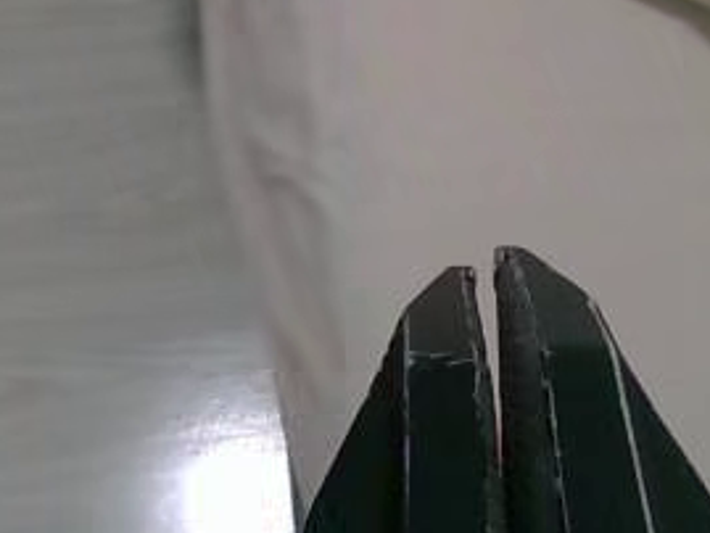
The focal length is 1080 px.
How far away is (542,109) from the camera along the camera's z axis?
38.5cm

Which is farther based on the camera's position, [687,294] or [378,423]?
[687,294]

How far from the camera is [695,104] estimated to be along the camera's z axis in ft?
1.257

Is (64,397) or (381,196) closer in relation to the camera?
(381,196)

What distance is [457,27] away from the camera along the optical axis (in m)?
0.398

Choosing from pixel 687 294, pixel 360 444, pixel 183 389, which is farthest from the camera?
pixel 183 389

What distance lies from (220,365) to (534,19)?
0.474m

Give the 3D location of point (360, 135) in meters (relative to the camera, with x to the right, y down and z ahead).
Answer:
(0.003, -0.047, 0.387)

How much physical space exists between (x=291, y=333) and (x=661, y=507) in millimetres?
331

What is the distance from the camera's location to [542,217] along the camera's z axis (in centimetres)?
37.1

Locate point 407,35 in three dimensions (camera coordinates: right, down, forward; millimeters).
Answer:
(20, -87, 398)

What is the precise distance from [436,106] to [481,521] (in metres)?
0.321

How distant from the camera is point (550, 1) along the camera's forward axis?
0.400m

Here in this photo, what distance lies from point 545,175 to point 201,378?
48.1cm

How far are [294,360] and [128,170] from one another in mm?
490

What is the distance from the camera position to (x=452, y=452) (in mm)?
81

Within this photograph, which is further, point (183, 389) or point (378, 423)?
point (183, 389)

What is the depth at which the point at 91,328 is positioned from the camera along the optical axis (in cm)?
82.7

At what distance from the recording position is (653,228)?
36.8 cm

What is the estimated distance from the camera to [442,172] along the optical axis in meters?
0.379

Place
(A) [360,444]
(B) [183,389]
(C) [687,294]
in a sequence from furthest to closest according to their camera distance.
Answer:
1. (B) [183,389]
2. (C) [687,294]
3. (A) [360,444]

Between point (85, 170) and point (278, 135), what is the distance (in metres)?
0.484

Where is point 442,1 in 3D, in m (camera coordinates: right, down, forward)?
(0.034, -0.101, 0.402)
